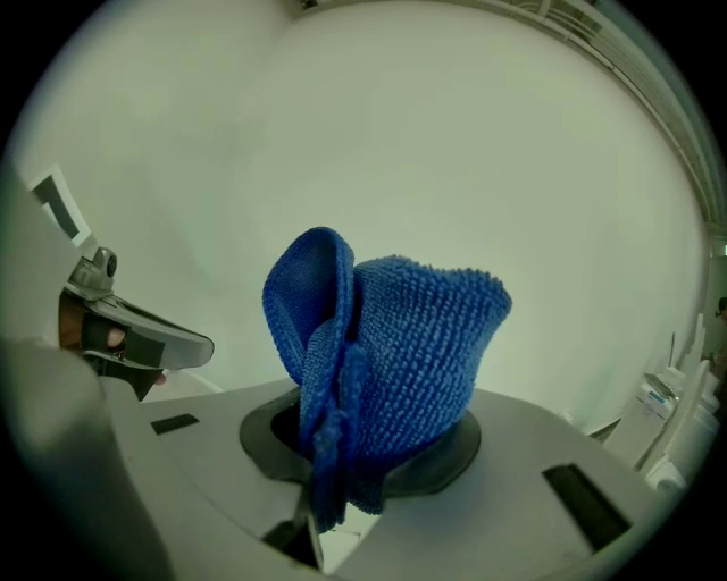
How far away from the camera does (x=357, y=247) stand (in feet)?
1.286

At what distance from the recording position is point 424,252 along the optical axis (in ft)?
1.284

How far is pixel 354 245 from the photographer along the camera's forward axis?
1.284 feet

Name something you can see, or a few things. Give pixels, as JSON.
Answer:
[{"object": "bunched blue cloth", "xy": [398, 339]}]
